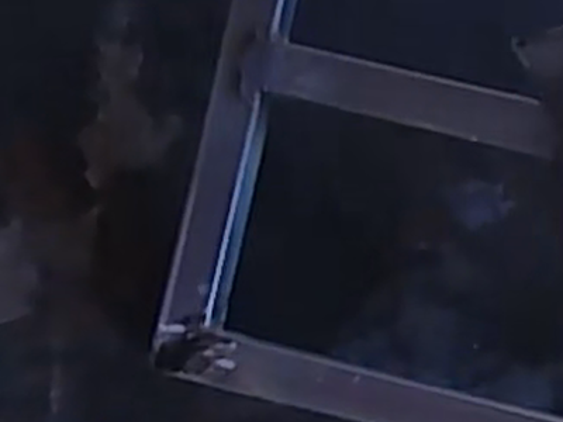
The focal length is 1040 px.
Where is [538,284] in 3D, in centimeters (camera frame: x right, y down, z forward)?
(10.4, 3.0, 41.4)

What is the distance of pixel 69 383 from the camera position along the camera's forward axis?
42.4 cm

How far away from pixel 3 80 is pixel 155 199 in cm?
9.4

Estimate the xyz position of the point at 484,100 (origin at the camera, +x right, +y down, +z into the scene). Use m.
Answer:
(0.076, -0.041, 0.385)

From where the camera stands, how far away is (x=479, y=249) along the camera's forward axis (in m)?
0.42

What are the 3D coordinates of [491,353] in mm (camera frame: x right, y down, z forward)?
(85, 57, 411)

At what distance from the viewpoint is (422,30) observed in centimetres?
47.9

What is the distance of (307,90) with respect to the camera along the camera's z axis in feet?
1.30

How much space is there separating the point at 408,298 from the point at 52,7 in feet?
0.71

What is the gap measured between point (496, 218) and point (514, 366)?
0.207 ft

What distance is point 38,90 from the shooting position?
483 millimetres

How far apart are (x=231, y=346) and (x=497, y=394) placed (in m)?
0.11

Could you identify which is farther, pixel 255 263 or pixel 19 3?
pixel 19 3

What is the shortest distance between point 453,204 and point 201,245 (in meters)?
0.11

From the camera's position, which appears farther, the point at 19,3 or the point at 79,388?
the point at 19,3

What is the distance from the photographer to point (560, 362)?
402 mm

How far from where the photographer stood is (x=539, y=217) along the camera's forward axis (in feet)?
1.40

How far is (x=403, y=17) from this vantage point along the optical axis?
48.1 cm

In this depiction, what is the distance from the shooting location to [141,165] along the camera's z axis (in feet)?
1.51

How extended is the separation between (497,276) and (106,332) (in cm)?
16.1
